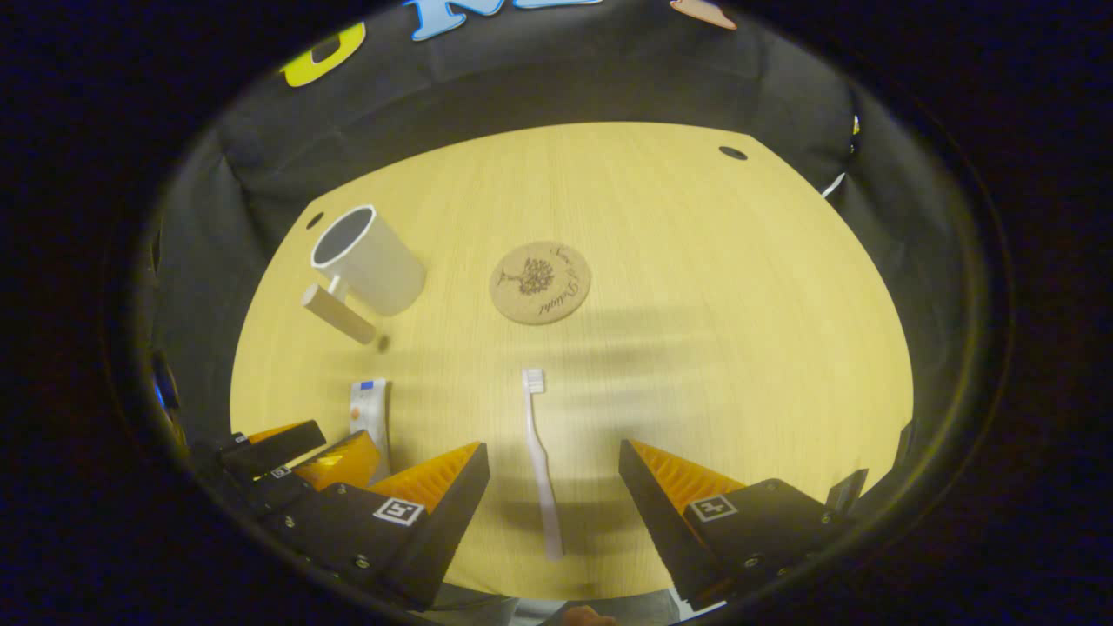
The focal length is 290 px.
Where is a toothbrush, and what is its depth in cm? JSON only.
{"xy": [531, 375], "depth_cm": 23.4}
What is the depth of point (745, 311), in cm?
23.5
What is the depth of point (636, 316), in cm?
25.0
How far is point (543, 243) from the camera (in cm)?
29.0
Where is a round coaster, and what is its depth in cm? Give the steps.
Location: (543, 275)
Edge pixels: (489, 283), (589, 283)
Span in pixels = 589 − 489 = 100 px
True span ≈ 9.8 cm
Distance = focal length × true span / span in pixels = 290 × 9.8 / 100 = 28.4 cm
